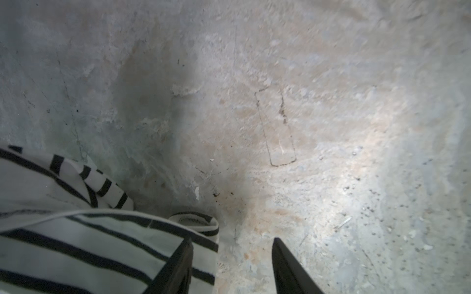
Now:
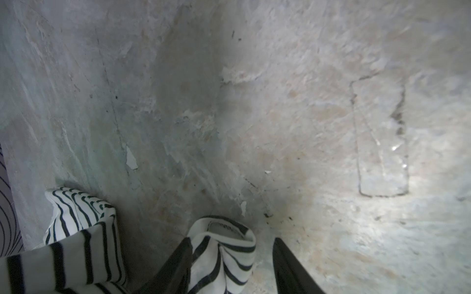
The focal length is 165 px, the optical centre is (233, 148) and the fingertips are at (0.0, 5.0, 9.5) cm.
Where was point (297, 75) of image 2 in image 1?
[223, 89]
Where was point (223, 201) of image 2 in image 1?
[180, 190]
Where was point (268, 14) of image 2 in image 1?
[200, 50]
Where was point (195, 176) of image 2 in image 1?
[155, 172]
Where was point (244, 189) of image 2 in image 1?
[196, 177]
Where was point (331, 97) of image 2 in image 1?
[245, 103]
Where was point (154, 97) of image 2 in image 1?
[116, 109]
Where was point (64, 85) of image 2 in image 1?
[15, 102]
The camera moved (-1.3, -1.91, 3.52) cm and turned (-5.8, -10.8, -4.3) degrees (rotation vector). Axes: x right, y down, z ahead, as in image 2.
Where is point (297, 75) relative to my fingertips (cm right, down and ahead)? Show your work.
Same point in image 1: (223, 89)
Lens distortion: small
Corrected for the turn = (223, 89) rotated by (5.8, 10.8, 4.3) degrees = (260, 69)
Shift in x = 260 - 297 = -37 px
Pixels from centre = 260 - 233 = 27 px
Depth = (focal length * move right - pixels from centre * move ahead) / shift = (165 * (-1.3) - 27 * 3.52) / (-37) = (-214.5 - 95.04) / (-37) = -309.54 / (-37) = 8.4 cm
Right of the camera ~ 3.3 cm
Down from the camera ~ -3.5 cm
Offset = (right, down, depth) - fingertips = (3.3, -3.5, 8.4) - (0.0, 5.0, 9.5) = (3.3, -8.5, -1.1) cm
Between the fingers? no
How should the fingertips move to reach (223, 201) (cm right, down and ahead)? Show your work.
Same point in image 1: (180, 190)
Lens distortion: small
Corrected for the turn = (180, 190) rotated by (5.8, 10.8, 4.3) degrees = (211, 169)
Shift in y = 169 - 201 = -32 px
Pixels from centre = 169 - 148 = 21 px
Depth = (focal length * move down - pixels from centre * move ahead) / shift = (165 * (-1.91) - 21 * 3.52) / (-32) = (-315.15 - 73.92) / (-32) = -389.07 / (-32) = 12.2 cm
Right of the camera ~ -0.7 cm
Down from the camera ~ 3.6 cm
Offset = (right, down, depth) - fingertips = (-0.7, 3.6, 12.2) - (0.0, 5.0, 9.5) = (-0.7, -1.4, 2.7) cm
Between the fingers? no
